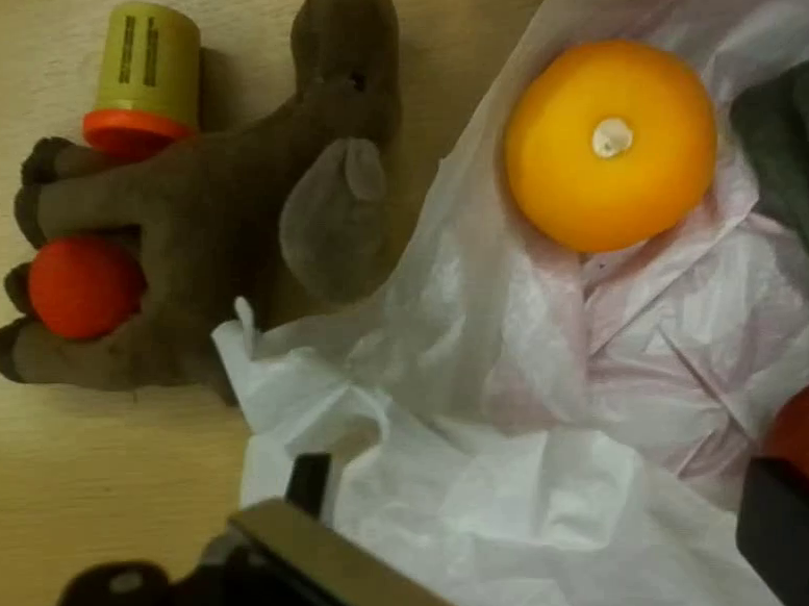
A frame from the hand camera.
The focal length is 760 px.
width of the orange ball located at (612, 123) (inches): 2.9
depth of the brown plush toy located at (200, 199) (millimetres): 292
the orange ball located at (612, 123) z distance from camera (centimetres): 26.3
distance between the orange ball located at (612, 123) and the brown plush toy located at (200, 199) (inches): 6.0
